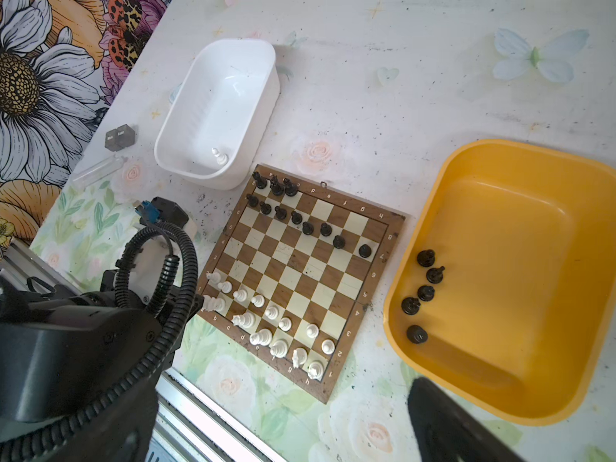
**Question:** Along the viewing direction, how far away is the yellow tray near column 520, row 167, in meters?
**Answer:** approx. 0.316 meters

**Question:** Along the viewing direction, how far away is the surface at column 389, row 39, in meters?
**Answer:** approx. 0.461 meters

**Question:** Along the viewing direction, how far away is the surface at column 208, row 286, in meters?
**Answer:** approx. 0.377 meters

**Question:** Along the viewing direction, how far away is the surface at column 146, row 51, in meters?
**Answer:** approx. 0.614 meters

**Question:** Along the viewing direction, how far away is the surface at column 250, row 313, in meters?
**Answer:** approx. 0.346 meters

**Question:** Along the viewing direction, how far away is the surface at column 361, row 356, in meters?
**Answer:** approx. 0.325 meters

